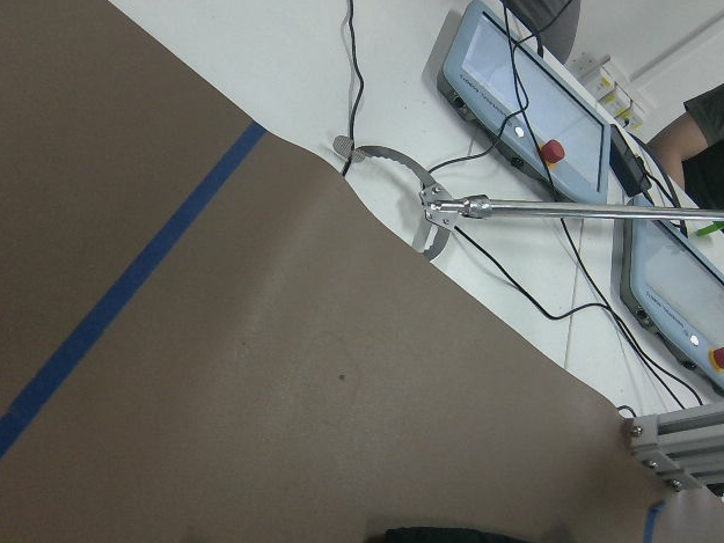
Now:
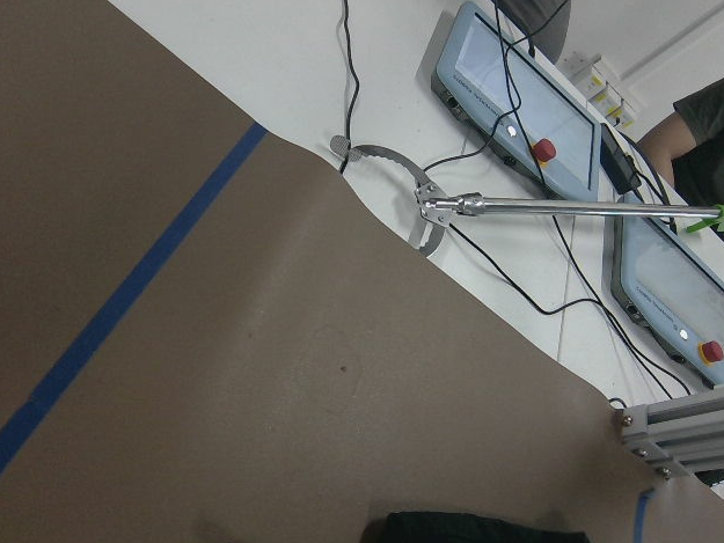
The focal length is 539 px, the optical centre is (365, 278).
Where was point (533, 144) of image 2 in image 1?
[541, 145]
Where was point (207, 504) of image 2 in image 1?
[196, 520]
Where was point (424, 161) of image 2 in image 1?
[429, 162]
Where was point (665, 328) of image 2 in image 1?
[675, 333]
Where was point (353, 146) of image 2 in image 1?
[357, 147]
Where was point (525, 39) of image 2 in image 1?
[532, 37]
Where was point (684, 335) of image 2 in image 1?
[694, 340]
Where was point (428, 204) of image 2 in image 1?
[432, 206]
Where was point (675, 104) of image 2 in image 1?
[686, 104]
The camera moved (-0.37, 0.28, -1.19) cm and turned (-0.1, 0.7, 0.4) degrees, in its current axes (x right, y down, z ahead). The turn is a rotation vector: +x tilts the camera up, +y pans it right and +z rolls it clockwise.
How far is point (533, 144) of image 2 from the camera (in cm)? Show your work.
Same point in image 1: (541, 145)
Lens distortion: small
Without the rotation = (541, 145) rotated by (0.1, -0.7, -0.4) degrees = (533, 143)
Disparity in y = 143 − 144 = -1 px, too small to triangulate
Depth by eye ≈ 72.3 cm
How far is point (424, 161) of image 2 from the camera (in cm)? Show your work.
Same point in image 1: (429, 162)
Lens distortion: small
Without the rotation = (429, 162) rotated by (0.1, -0.7, -0.4) degrees = (422, 161)
Disparity in x = 422 − 424 = -2 px, too small to triangulate
Depth by eye ≈ 62.0 cm
